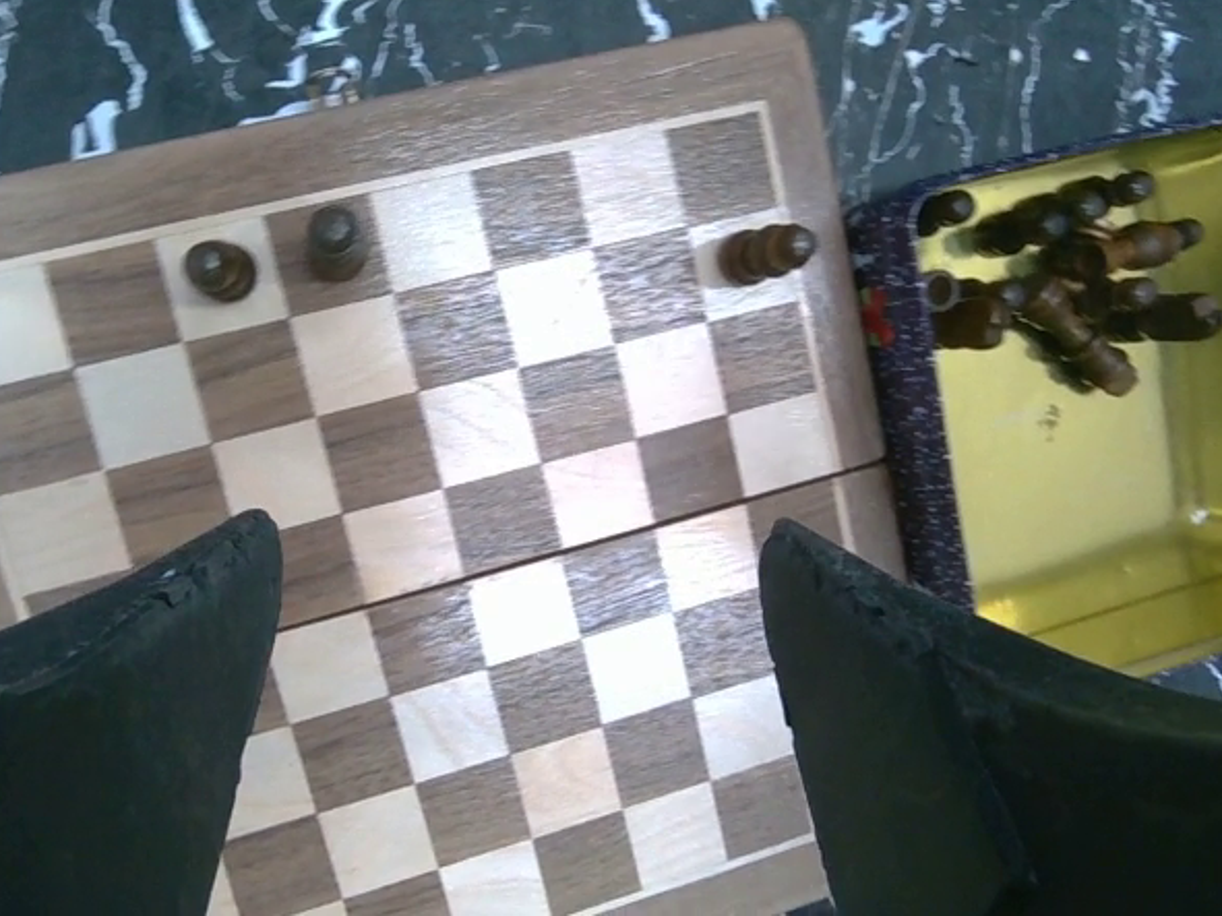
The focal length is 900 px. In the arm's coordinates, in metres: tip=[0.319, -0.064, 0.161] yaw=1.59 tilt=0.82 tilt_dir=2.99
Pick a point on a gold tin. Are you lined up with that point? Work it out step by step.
Gold tin: at (1196, 511)
Going straight down, the gripper lands at: (450, 460)
Error right in the picture ≈ 0.288 m
Error up in the picture ≈ -0.028 m
Picture right, in the arm's axes = (cos(yaw), sin(yaw)) = (cos(1.59), sin(1.59)) = (-0.019, 1.000)
Picture up, in the arm's axes = (-sin(yaw), cos(yaw)) = (-1.000, -0.019)
Move = error right × picture right + error up × picture up = 0.288 × (-0.019, 1.000) + (-0.028) × (-1.000, -0.019) = (0.023, 0.289) m
Target = tip + move = (0.319, -0.064) + (0.023, 0.289) = (0.342, 0.225) m
Distance to move = √(0.023² + 0.289²) = 0.290 m
Lined up (within 0.02 m)? 0.290 ≥ 0.02, so no
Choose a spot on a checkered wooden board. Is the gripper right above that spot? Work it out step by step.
Checkered wooden board: at (478, 408)
Going straight down, the gripper lands at: (450, 460)
Error right in the picture ≈ 0.008 m
Error up in the picture ≈ 0.015 m
Picture right, in the arm's axes = (cos(yaw), sin(yaw)) = (cos(1.59), sin(1.59)) = (-0.019, 1.000)
Picture up, in the arm's axes = (-sin(yaw), cos(yaw)) = (-1.000, -0.019)
Move = error right × picture right + error up × picture up = 0.008 × (-0.019, 1.000) + 0.015 × (-1.000, -0.019) = (-0.015, 0.008) m
Target = tip + move = (0.319, -0.064) + (-0.015, 0.008) = (0.304, -0.056) m
Distance to move = √((-0.015)² + 0.008²) = 0.017 m
Lined up (within 0.02 m)? 0.017 < 0.02, so yes
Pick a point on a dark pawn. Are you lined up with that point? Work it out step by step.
Dark pawn: at (216, 263)
Going straight down, the gripper lands at: (450, 460)
Error right in the picture ≈ -0.060 m
Error up in the picture ≈ 0.052 m
Picture right, in the arm's axes = (cos(yaw), sin(yaw)) = (cos(1.59), sin(1.59)) = (-0.019, 1.000)
Picture up, in the arm's axes = (-sin(yaw), cos(yaw)) = (-1.000, -0.019)
Move = error right × picture right + error up × picture up = -0.060 × (-0.019, 1.000) + 0.052 × (-1.000, -0.019) = (-0.051, -0.061) m
Target = tip + move = (0.319, -0.064) + (-0.051, -0.061) = (0.268, -0.125) m
Distance to move = √((-0.051)² + (-0.061)²) = 0.080 m
Lined up (within 0.02 m)? 0.080 ≥ 0.02, so no
